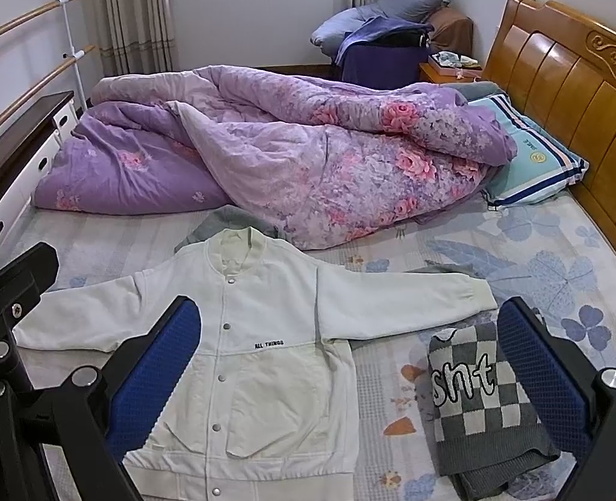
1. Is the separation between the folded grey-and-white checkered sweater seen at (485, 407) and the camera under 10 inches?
no
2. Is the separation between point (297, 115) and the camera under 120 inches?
yes
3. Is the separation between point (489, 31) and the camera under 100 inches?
yes
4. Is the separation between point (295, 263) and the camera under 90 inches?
yes
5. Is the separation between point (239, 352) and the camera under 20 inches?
no
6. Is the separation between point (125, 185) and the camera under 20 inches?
no
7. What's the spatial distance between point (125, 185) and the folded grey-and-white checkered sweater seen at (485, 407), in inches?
I'd say 45.8 inches.
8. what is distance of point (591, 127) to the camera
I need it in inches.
The camera is 38.1 inches from point (591, 127).
